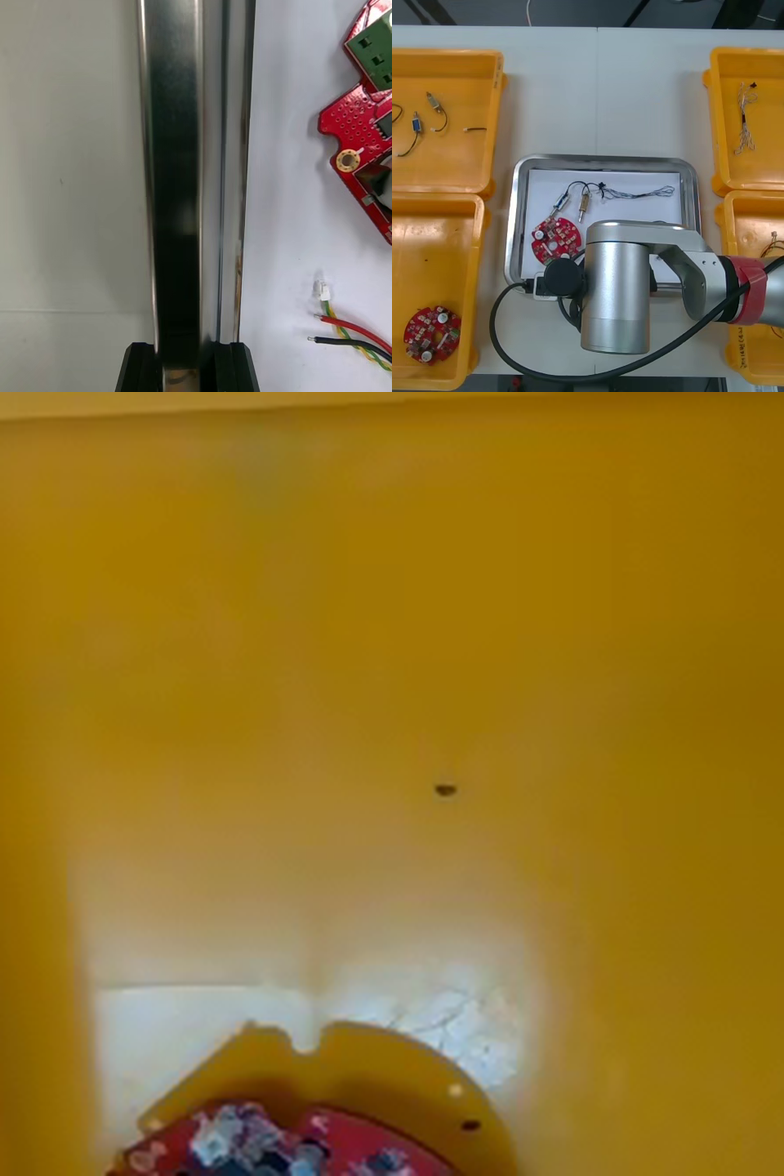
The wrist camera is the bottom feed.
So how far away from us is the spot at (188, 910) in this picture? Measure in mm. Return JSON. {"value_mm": 303}
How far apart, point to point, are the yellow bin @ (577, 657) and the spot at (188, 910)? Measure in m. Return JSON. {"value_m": 0.100}
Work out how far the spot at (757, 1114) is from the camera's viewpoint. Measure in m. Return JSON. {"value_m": 0.315}
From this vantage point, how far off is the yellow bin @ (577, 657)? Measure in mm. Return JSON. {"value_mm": 267}
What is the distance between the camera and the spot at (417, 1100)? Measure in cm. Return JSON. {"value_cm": 32.1}
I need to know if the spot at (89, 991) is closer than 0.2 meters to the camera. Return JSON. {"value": false}
